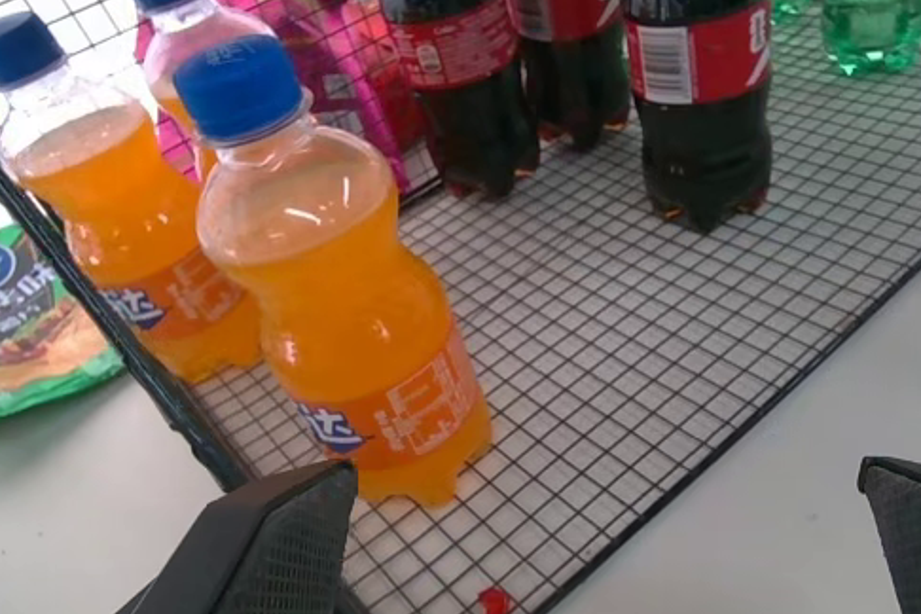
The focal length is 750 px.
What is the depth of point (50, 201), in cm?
28.8
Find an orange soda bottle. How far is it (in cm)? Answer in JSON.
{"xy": [298, 209], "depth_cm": 19.7}
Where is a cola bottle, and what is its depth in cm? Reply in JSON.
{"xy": [698, 8], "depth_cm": 28.0}
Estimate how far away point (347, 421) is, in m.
0.24
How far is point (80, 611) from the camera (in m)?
0.28
